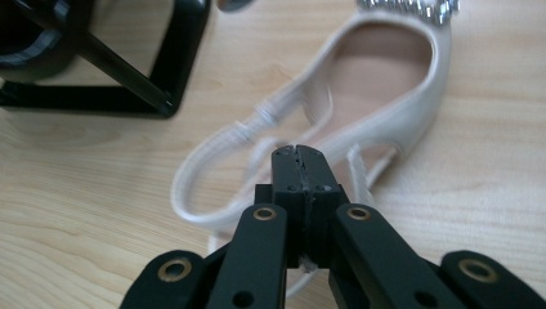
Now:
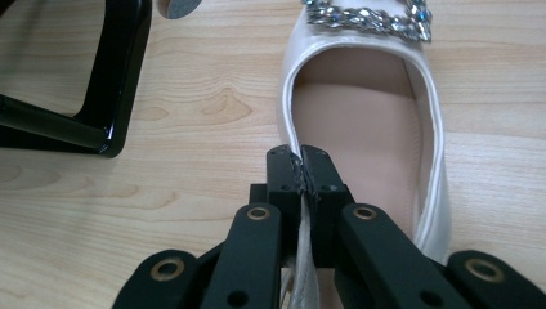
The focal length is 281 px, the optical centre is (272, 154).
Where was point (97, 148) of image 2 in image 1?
[158, 107]
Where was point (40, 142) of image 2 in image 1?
[107, 105]
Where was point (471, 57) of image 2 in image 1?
[482, 41]
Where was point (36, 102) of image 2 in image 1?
[104, 77]
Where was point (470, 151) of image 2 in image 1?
[481, 112]
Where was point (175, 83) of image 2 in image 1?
[229, 61]
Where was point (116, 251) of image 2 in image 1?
[165, 195]
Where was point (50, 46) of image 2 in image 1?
[121, 34]
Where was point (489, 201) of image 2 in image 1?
[497, 150]
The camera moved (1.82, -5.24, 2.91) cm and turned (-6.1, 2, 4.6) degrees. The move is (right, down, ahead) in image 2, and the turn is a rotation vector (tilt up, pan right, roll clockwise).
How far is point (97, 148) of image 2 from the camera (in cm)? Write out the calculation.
Match in image 1: (158, 107)
Lens distortion: small
Corrected for the turn = (158, 107) rotated by (6.1, -2, -4.6) degrees = (139, 85)
Shift in y = 85 - 148 = -63 px
Pixels from centre = 85 - 154 = -69 px
Depth = (focal length * move down - pixels from centre * move ahead) / shift = (281 * (-5.24) - (-69) * 2.91) / (-63) = (-1472.44 - (-200.79)) / (-63) = -1271.65 / (-63) = 20.2 cm
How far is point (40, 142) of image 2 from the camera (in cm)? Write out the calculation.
Match in image 1: (107, 105)
Lens distortion: small
Corrected for the turn = (107, 105) rotated by (6.1, -2, -4.6) degrees = (85, 87)
Shift in y = 87 - 142 = -55 px
Pixels from centre = 87 - 154 = -67 px
Depth = (focal length * move down - pixels from centre * move ahead) / shift = (281 * (-5.24) - (-67) * 2.91) / (-55) = (-1472.44 - (-194.97)) / (-55) = -1277.47 / (-55) = 23.2 cm
